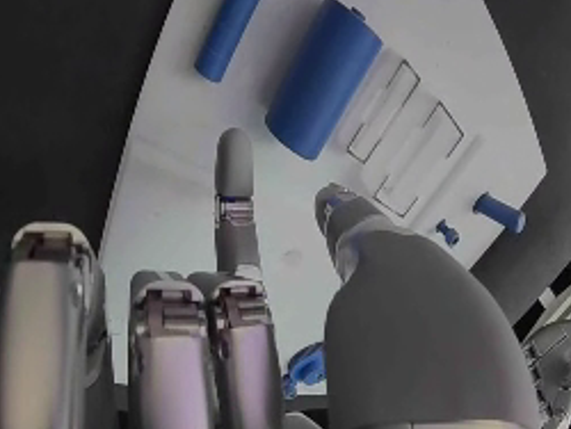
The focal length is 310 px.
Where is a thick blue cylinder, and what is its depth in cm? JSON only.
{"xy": [336, 49], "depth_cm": 12.2}
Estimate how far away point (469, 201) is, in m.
0.254
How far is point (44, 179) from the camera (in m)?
0.143
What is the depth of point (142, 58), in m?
0.128
